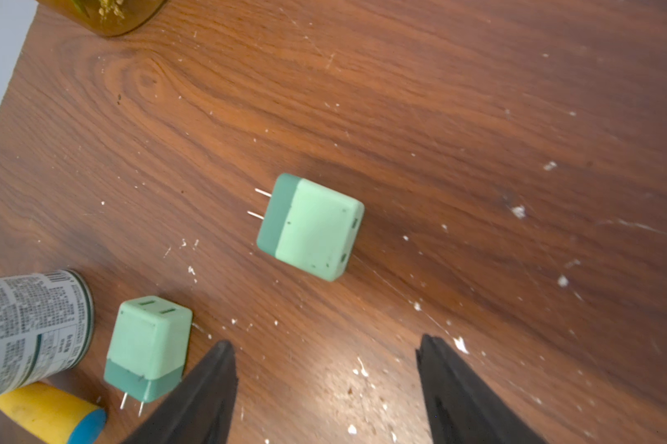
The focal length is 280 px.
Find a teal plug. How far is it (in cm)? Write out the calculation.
Position in the image: (145, 364)
Edge pixels: (109, 347), (184, 364)
Span in the image = sqrt((184 - 109)^2 + (364 - 347)^2) = 77 px
Physical span ≈ 4.6 cm
Distance from the camera = focal length * physical span / span in the image = 280 * 4.6 / 77 = 16.7 cm
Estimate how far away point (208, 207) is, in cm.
20.1
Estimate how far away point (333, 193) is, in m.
0.145
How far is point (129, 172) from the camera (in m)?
0.232
